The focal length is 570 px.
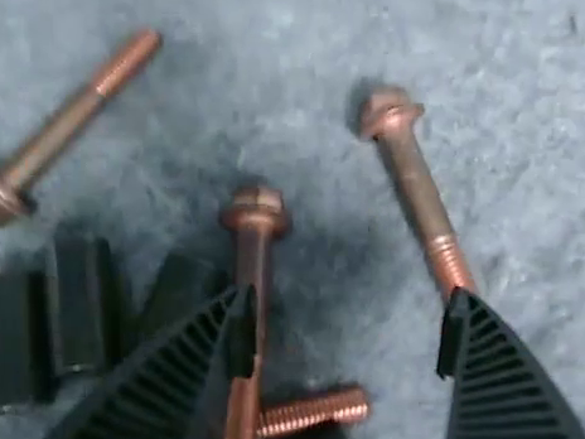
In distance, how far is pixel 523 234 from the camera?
160mm

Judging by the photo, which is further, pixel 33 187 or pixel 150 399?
pixel 33 187

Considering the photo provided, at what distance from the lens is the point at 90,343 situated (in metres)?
0.144

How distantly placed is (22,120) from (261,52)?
0.077 m

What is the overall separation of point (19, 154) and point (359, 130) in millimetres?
98

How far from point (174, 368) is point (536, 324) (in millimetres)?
100

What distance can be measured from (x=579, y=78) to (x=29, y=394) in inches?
7.00

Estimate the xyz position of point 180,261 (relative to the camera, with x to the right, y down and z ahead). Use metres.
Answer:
(-0.029, 0.011, 0.149)

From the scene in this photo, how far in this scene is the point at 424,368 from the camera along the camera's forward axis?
15.1cm

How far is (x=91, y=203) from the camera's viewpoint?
0.549 ft

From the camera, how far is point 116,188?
0.168 meters

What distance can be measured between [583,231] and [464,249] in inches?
1.33

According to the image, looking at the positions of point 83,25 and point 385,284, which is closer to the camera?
point 385,284

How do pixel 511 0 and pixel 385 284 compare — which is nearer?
pixel 385 284

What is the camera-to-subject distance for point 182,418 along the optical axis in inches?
3.59

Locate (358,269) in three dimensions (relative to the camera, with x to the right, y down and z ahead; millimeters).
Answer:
(18, 14, 159)

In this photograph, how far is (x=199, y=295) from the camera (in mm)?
147

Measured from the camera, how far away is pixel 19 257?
0.537 ft

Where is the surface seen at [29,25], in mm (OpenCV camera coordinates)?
(-86, -63, 186)

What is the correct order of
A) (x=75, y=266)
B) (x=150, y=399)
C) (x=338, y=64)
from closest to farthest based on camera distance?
(x=150, y=399) < (x=75, y=266) < (x=338, y=64)

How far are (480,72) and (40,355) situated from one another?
0.149m

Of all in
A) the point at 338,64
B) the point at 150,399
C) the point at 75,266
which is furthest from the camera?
the point at 338,64

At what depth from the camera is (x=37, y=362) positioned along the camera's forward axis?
145 mm
